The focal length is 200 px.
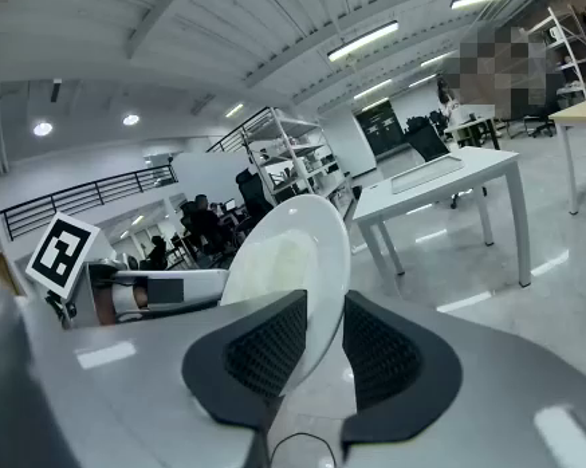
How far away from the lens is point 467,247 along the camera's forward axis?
114.0 cm

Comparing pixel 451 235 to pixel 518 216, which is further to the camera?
pixel 451 235

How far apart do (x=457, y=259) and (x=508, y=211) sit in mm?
674

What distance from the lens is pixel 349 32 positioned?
2018 millimetres

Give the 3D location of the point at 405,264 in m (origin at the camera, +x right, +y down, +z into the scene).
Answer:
(0.878, 0.270, 1.457)

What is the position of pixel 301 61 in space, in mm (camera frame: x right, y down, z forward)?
(25, -2785, 2583)

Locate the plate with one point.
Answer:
[311,236]

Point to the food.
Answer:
(259,264)

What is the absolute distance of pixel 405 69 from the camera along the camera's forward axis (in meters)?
3.675

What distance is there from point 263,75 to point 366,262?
2834mm

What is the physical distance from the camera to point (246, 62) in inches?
85.46

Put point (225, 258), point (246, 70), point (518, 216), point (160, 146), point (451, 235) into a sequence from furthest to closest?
point (160, 146) > point (225, 258) > point (246, 70) > point (451, 235) > point (518, 216)

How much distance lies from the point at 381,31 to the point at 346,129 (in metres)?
3.630

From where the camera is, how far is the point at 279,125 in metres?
2.139

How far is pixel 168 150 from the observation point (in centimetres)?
651.2

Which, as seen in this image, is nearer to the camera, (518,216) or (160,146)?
(518,216)

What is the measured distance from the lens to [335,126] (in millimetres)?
5331

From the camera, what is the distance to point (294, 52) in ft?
6.880

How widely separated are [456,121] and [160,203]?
8.641m
